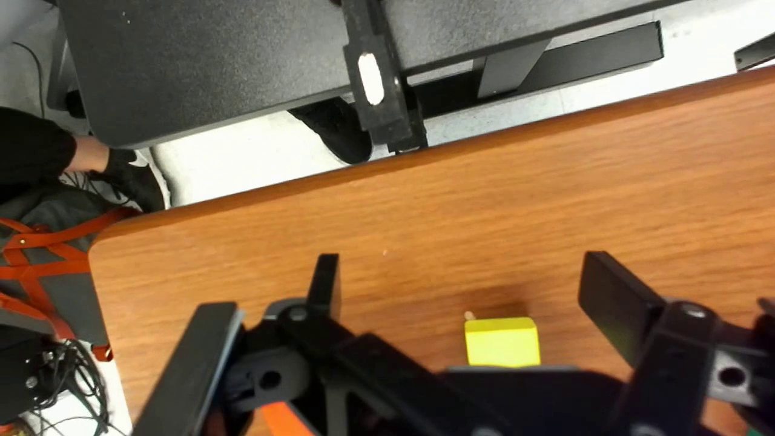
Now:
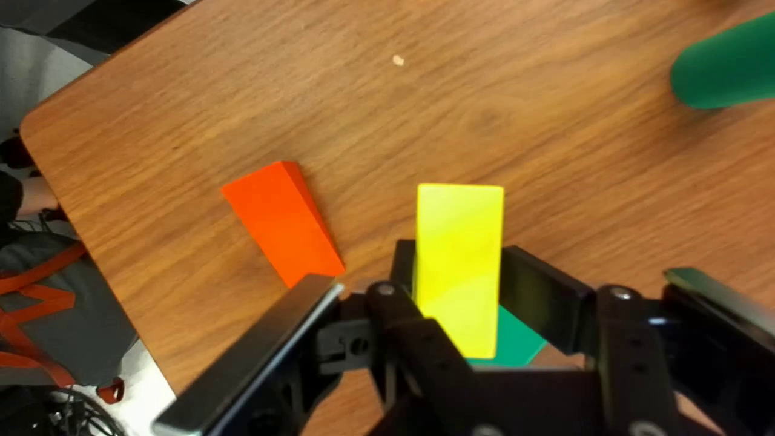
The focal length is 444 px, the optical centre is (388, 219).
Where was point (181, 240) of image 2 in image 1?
hidden
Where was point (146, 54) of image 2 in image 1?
[221, 226]
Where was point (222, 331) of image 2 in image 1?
out of view
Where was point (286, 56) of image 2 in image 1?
[353, 275]
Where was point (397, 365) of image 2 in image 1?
on the gripper
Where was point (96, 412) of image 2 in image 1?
[85, 361]
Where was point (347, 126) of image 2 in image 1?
hidden
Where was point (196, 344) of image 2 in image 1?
out of view
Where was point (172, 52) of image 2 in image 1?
[247, 234]
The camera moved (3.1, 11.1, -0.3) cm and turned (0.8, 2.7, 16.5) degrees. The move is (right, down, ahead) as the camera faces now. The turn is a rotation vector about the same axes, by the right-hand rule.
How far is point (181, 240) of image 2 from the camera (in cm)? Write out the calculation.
Match in image 1: hidden, so can't triangulate
Depth ~ 22.6 cm
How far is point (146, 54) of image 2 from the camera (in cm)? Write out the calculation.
Match in image 1: (221, 226)
Lens distortion: small
With the camera's turn undone = (221, 226) rotated by (-0.8, -2.7, -16.5) degrees = (207, 283)
Disparity in y = 283 - 54 = 229 px
Pixels from centre = 283 - 219 = 64 px
Depth = (focal length * move down - pixels from centre * move ahead) / disparity = (444 * 11.1 - 64 * (-0.3)) / 229 = (4928.4 - (-19.2)) / 229 = 4947.6 / 229 = 21.6 cm
